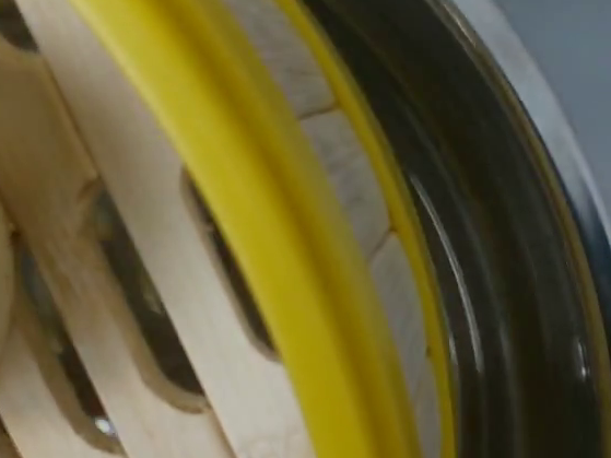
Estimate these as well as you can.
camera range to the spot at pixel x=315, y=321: 8 cm.
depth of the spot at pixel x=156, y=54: 8 cm.
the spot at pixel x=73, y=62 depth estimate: 13 cm.
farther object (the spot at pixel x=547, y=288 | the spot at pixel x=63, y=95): The spot at pixel x=547, y=288.
